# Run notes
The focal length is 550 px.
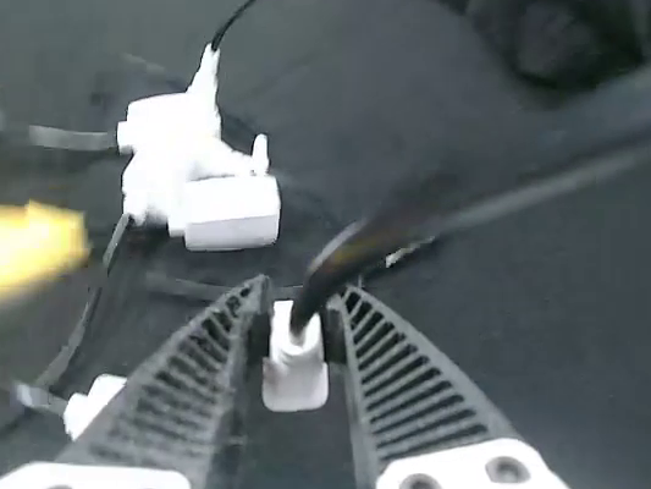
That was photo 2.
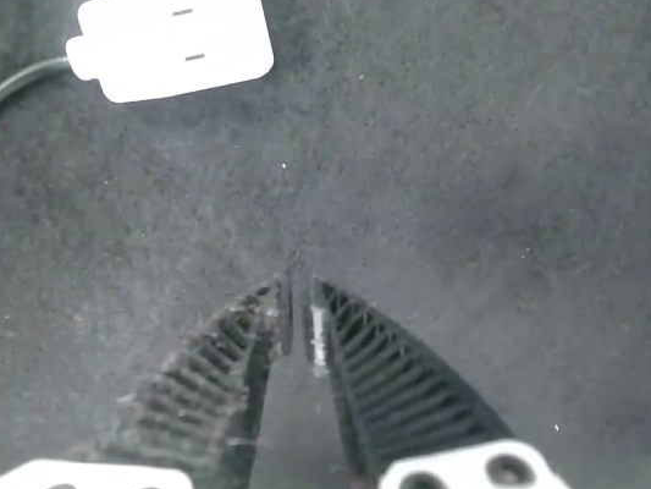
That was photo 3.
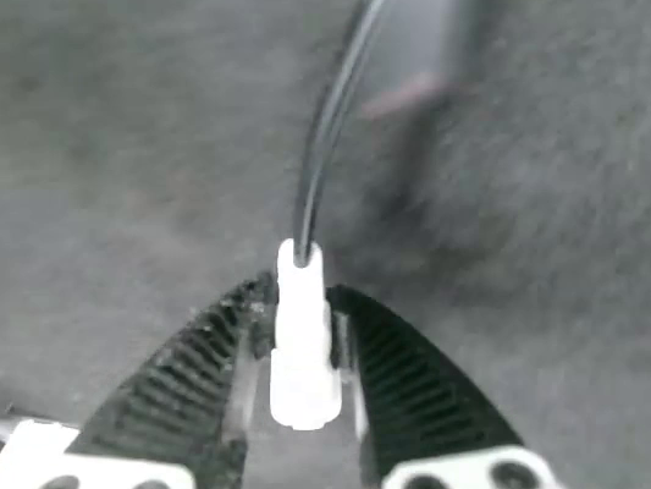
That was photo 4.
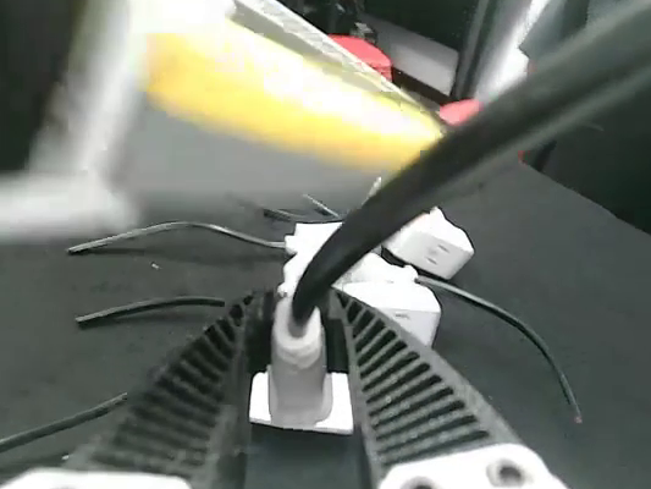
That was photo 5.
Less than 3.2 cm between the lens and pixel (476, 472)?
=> No
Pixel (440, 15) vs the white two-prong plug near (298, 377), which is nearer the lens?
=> The white two-prong plug near (298, 377)
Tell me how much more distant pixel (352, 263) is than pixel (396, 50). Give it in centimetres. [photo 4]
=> Around 4.1 cm
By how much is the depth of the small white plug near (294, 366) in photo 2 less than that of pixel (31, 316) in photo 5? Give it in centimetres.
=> 16.7 cm
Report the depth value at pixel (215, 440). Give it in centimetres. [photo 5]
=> Around 8.8 cm
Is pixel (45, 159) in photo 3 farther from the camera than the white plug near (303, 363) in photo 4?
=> Yes
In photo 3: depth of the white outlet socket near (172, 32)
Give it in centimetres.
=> Around 15.3 cm
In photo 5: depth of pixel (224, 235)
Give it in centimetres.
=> Around 36.8 cm
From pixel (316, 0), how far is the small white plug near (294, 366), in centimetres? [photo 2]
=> Around 39.5 cm
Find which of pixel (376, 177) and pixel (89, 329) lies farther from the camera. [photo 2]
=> Pixel (376, 177)
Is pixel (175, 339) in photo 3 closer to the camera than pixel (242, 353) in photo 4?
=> No
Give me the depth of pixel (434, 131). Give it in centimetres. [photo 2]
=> Around 37.2 cm
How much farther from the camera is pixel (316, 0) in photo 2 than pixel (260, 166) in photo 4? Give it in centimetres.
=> 32.5 cm
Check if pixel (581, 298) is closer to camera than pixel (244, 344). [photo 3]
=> No
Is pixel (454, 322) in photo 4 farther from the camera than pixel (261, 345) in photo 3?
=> Yes
